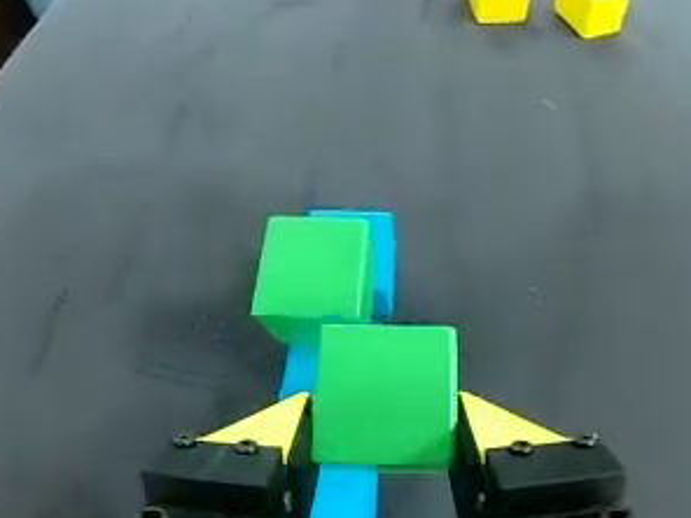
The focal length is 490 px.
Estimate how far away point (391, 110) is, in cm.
24.0
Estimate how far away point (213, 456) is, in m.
0.071
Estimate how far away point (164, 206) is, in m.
0.221
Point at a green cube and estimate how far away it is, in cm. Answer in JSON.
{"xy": [388, 379], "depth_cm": 9.8}
